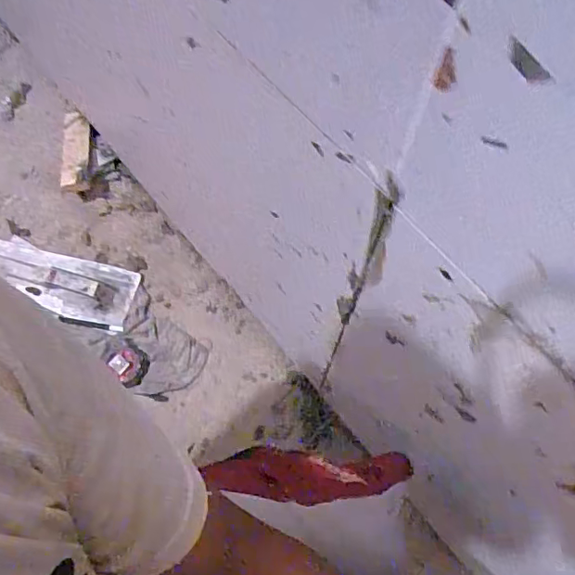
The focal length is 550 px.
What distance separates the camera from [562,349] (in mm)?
254

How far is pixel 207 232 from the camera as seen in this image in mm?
960

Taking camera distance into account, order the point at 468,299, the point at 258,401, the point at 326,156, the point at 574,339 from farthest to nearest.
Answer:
the point at 258,401, the point at 326,156, the point at 468,299, the point at 574,339

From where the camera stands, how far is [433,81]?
0.709 ft

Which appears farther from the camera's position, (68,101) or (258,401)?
(68,101)

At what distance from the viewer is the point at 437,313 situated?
0.34 meters

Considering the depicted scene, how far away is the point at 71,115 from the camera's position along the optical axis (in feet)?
3.50

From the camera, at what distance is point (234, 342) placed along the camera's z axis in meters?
0.92

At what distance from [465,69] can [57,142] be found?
1032mm

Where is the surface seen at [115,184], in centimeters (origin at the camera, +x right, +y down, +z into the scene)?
(-32.2, -19.4, 102.6)

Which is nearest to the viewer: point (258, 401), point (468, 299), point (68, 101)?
point (468, 299)

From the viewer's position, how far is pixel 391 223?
31.4 centimetres

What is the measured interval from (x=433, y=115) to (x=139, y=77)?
0.39 metres

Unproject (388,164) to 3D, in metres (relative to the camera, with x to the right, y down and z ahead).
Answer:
(0.051, -0.062, 0.276)

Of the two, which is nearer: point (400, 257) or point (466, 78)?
point (466, 78)

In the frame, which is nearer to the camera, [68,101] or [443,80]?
[443,80]

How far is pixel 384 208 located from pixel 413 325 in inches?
4.22

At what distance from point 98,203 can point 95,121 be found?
0.17m

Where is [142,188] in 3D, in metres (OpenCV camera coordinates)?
(-0.273, -0.186, 1.031)

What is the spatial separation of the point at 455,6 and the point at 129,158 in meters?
0.92

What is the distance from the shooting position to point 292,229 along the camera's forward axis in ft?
1.57

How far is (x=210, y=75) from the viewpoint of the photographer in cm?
41.8

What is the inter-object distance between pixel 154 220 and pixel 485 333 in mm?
789
